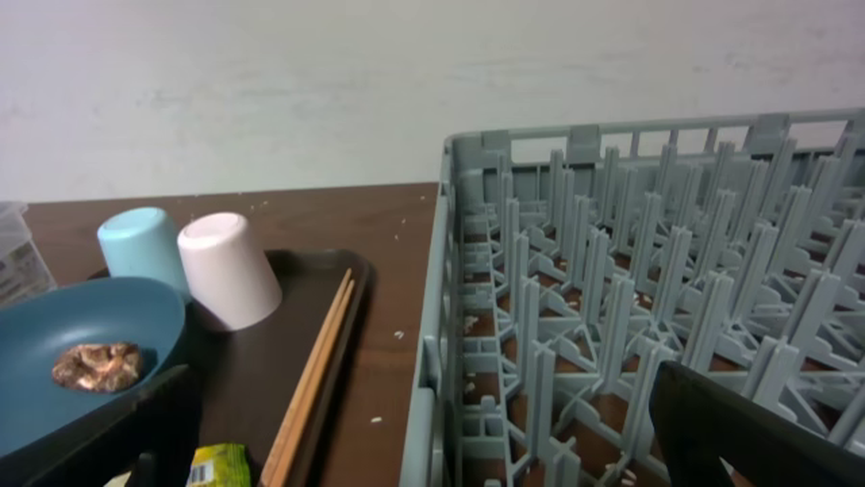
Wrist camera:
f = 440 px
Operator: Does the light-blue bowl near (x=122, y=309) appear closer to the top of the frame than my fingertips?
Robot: Yes.
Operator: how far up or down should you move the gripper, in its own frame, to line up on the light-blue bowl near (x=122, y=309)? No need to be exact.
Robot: Down by 134 mm.
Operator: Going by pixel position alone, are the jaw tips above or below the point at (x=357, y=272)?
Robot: Below.
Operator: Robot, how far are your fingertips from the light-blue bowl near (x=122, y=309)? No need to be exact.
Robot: 378 mm.
